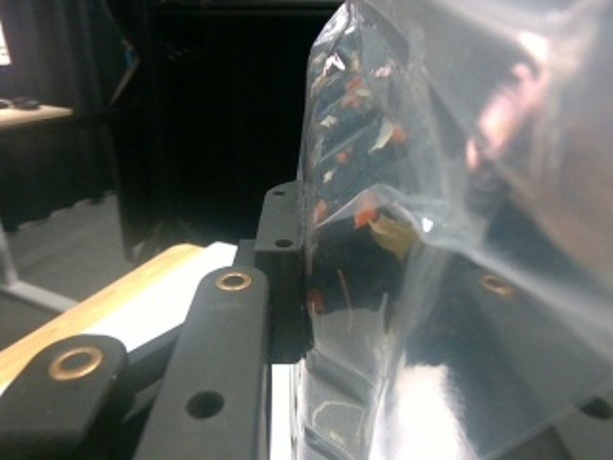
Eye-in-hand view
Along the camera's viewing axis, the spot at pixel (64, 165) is 7.4 ft out.
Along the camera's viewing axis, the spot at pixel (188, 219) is 5.0 ft out.
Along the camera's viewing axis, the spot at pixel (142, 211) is 4.9 ft out.
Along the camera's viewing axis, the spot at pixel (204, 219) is 4.9 ft out.
